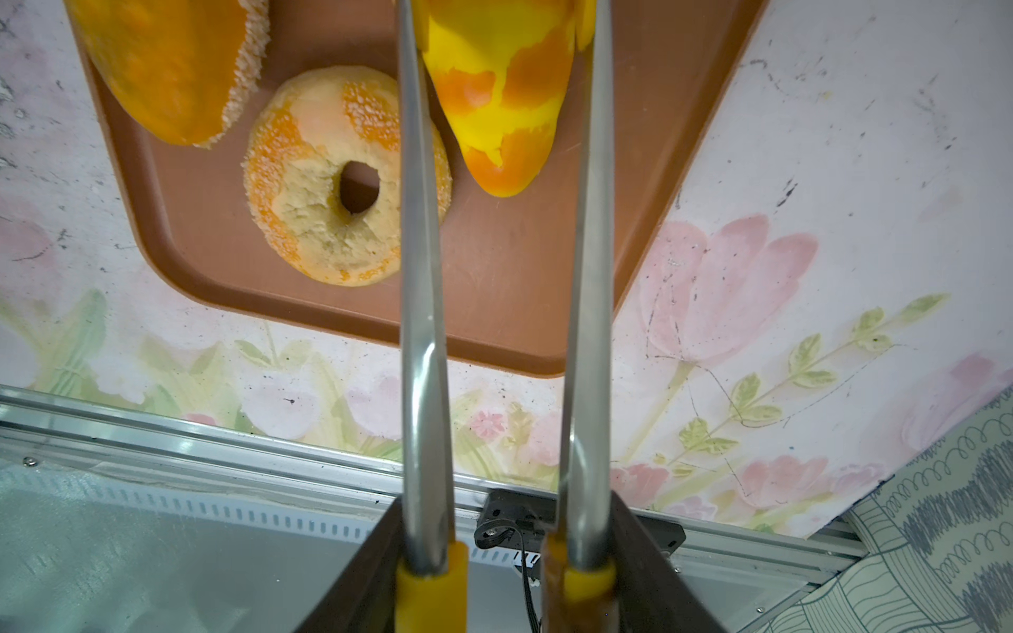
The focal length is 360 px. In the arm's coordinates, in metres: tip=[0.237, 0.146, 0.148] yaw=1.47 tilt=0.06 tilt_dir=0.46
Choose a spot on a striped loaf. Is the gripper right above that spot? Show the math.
Striped loaf: pixel (494, 83)
Going straight down, the gripper lands at: (497, 281)
Gap right in the image ≈ -0.002 m
Gap up in the image ≈ 0.095 m
Image right, in the arm's axes = (cos(yaw), sin(yaw)) = (cos(1.47), sin(1.47)) = (0.101, 0.995)
Image up, in the arm's axes = (-sin(yaw), cos(yaw)) = (-0.995, 0.101)
Move = gap right · image right + gap up · image up = -0.002 · (0.101, 0.995) + 0.095 · (-0.995, 0.101) = (-0.095, 0.008) m
Target = tip + move = (0.237, 0.146) + (-0.095, 0.008) = (0.142, 0.154) m
Length of the move = √((-0.095)² + 0.008²) = 0.095 m
Lined up (within 0.02 m)? 0.095 ≥ 0.02, so no
